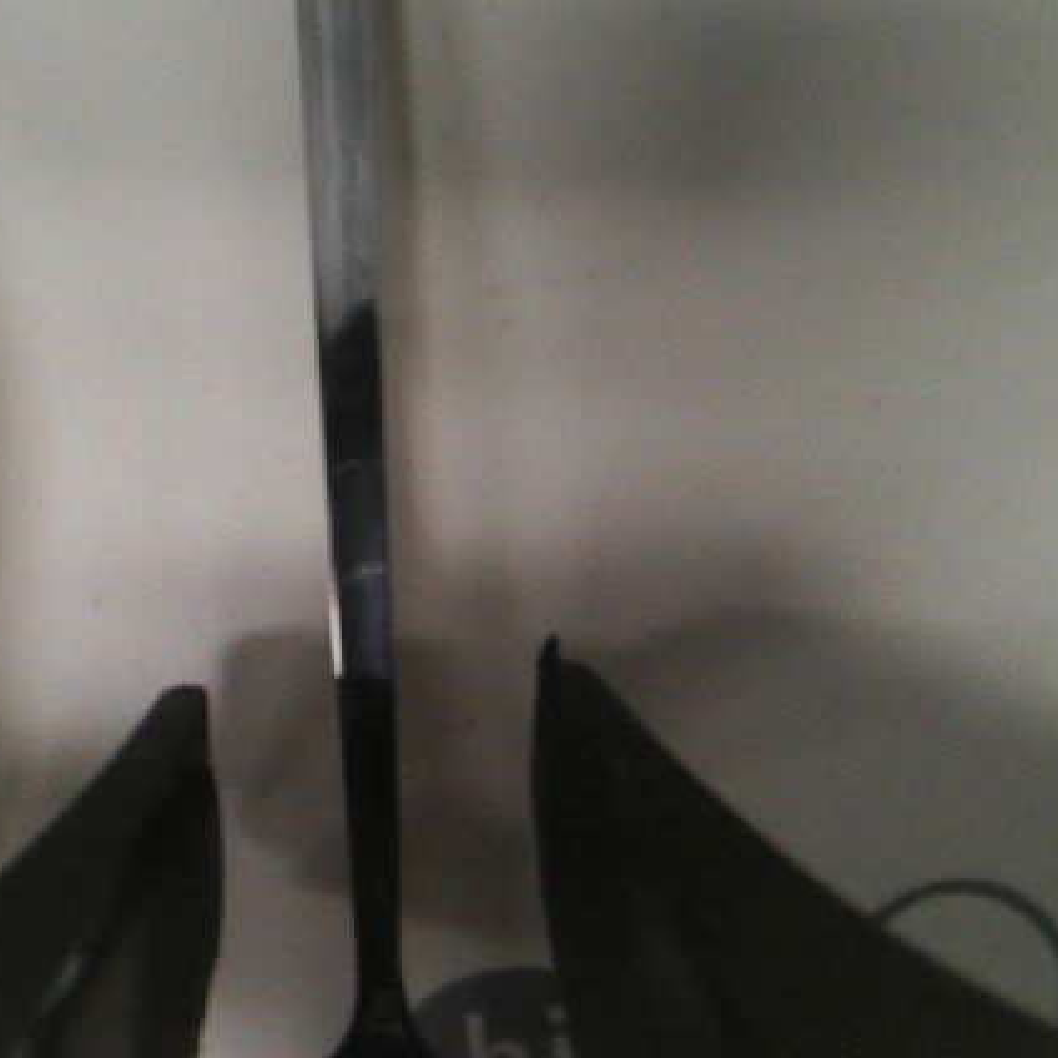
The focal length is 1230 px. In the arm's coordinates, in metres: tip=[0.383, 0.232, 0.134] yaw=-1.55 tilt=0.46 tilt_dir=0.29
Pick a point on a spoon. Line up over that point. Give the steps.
Spoon: at (365, 602)
Spot straight below the gripper: (400, 745)
Error right in the picture: about -0.003 m
Error up in the picture: about 0.014 m
Picture right, in the arm's axes = (cos(yaw), sin(yaw)) = (cos(-1.55), sin(-1.55)) = (0.021, -1.000)
Picture up, in the arm's axes = (-sin(yaw), cos(yaw)) = (1.000, 0.021)
Move = error right * picture right + error up * picture up = -0.003 * (0.021, -1.000) + 0.014 * (1.000, 0.021) = (0.014, 0.003) m
Goal = tip + move = (0.383, 0.232) + (0.014, 0.003) = (0.397, 0.235) m
Length of the move = sqrt(0.014^2 + 0.003^2) = 0.014 m
Already lined up (within 0.02 m)? 0.014 < 0.02, so yes
